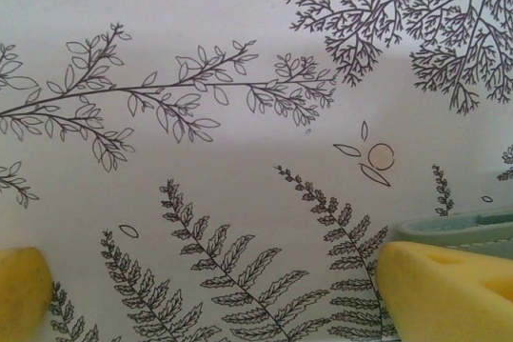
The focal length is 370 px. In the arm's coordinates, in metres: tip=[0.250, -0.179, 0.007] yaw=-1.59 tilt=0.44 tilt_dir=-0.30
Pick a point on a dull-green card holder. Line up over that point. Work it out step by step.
Dull-green card holder: at (484, 232)
Spot straight below the gripper: (221, 255)
Gap right in the picture: about 0.063 m
Gap up in the picture: about 0.006 m
Picture right, in the arm's axes = (cos(yaw), sin(yaw)) = (cos(-1.59), sin(-1.59)) = (-0.019, -1.000)
Picture up, in the arm's axes = (-sin(yaw), cos(yaw)) = (1.000, -0.019)
Move = gap right * picture right + gap up * picture up = 0.063 * (-0.019, -1.000) + 0.006 * (1.000, -0.019) = (0.005, -0.063) m
New position = tip + move = (0.250, -0.179) + (0.005, -0.063) = (0.255, -0.242) m
Length of the move = sqrt(0.005^2 + (-0.063)^2) = 0.063 m
Already lined up (within 0.02 m)? 0.063 >= 0.02, so no
